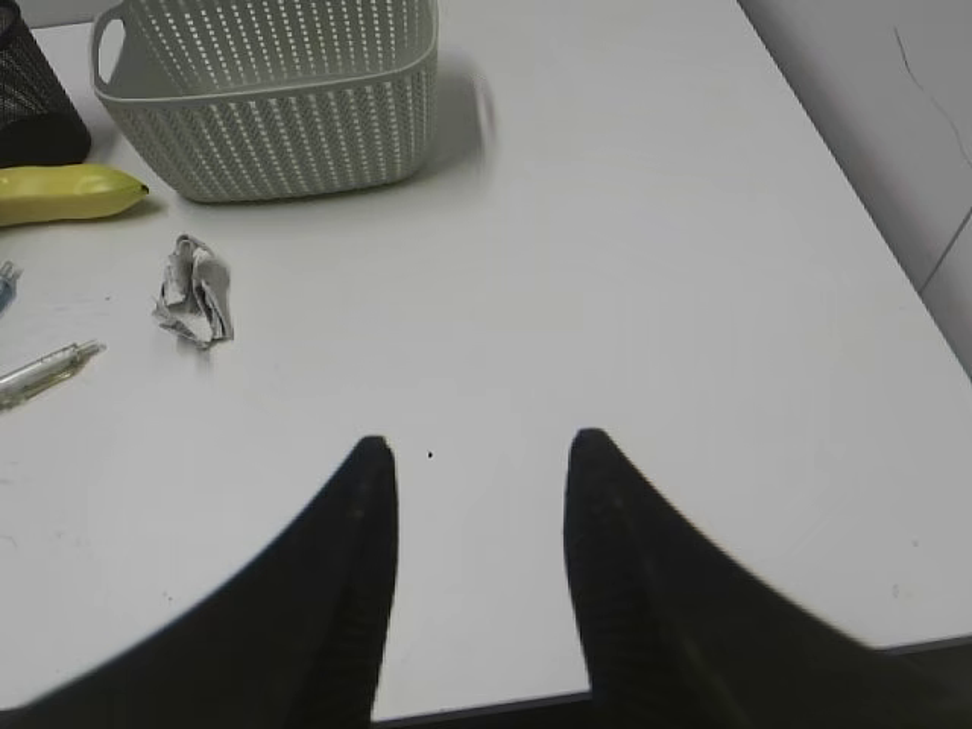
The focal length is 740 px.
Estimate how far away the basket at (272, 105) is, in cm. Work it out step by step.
Real size ≈ 18.8 cm
Edge pixels: (102, 102), (433, 102)
Size in the image = 433 - 102 = 331 px
Depth = focal length · real size / size in the image = 740 · 18.8 / 331 = 42.0 cm
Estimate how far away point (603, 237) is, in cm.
45.3
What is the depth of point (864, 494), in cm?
34.7
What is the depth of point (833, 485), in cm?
35.1
